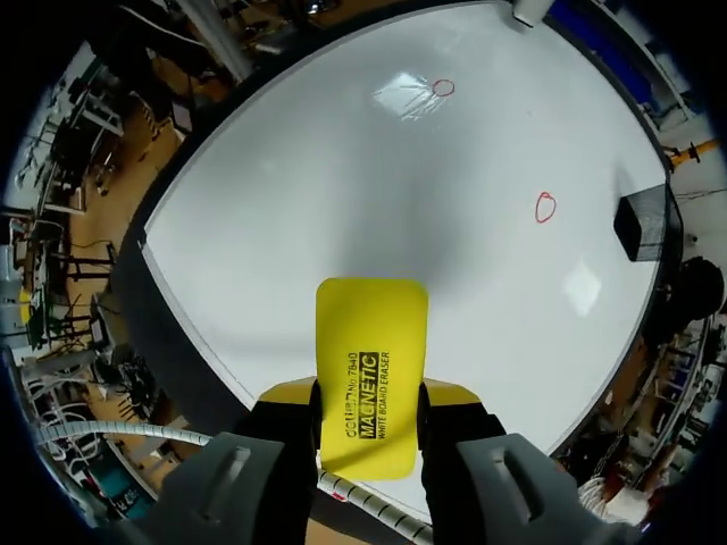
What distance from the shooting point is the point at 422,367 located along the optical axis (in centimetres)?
9.4

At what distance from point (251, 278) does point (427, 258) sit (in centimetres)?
15.3

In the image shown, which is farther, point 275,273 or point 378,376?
point 275,273

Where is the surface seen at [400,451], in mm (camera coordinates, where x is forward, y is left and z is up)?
(88, -14, -79)

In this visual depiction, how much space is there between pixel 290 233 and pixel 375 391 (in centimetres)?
15.0

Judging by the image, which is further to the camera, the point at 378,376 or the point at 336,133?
the point at 336,133

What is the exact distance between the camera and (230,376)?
0.198 metres

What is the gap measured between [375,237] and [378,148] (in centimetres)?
8.3

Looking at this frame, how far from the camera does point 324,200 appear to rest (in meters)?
0.193

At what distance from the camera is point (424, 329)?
96mm

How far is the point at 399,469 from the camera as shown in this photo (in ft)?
0.283

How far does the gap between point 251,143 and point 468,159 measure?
0.213m

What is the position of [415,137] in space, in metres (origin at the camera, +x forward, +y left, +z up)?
(0.189, -0.042, 0.128)

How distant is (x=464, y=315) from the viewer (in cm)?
18.9

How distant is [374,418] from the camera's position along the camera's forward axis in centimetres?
9.0

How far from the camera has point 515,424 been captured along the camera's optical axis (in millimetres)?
187
